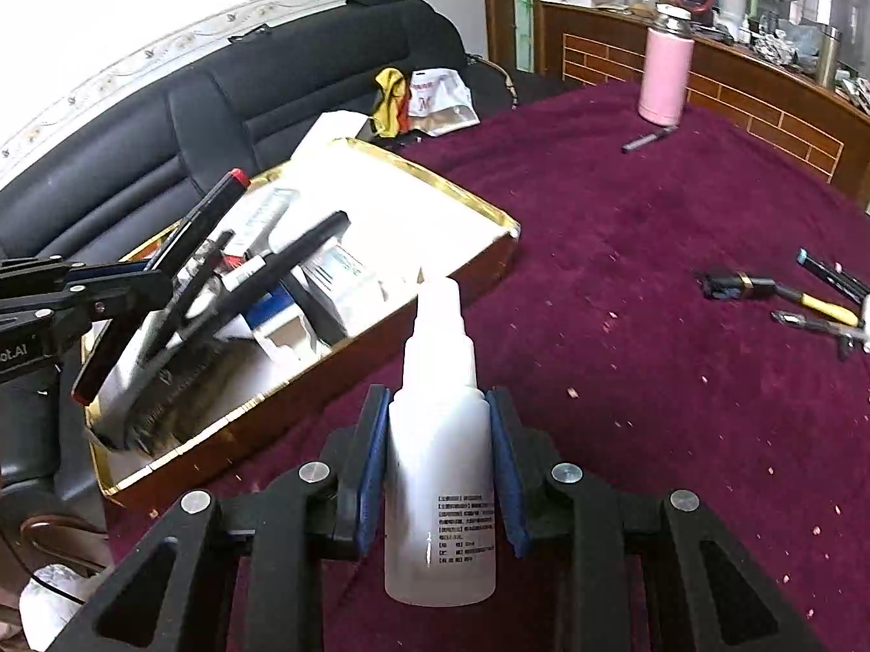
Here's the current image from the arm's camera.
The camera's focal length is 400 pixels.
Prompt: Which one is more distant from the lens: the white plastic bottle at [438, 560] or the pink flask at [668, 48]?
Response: The pink flask lies farther out.

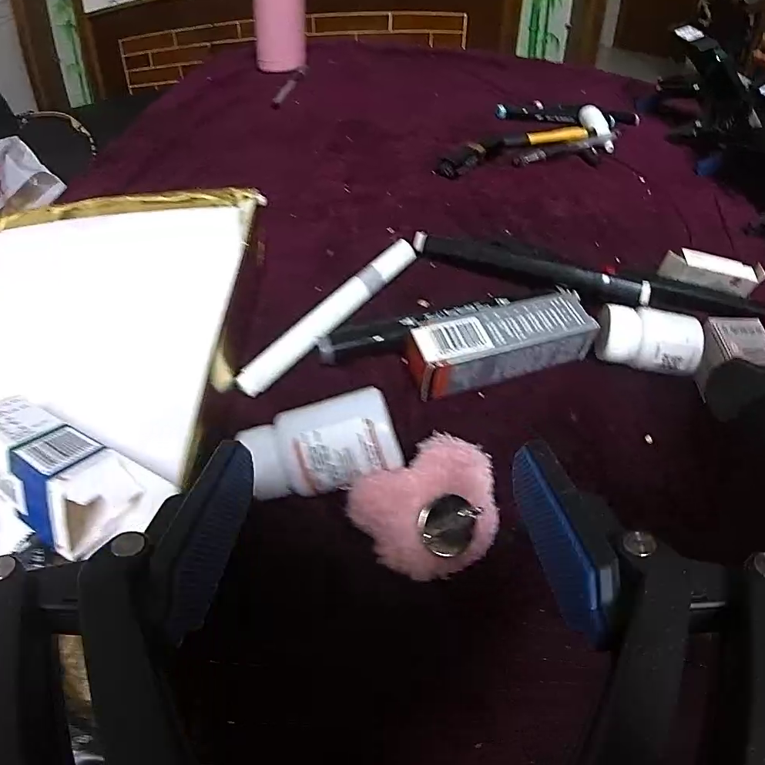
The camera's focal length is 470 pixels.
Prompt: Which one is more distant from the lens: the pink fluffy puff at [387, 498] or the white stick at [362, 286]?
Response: The white stick lies farther out.

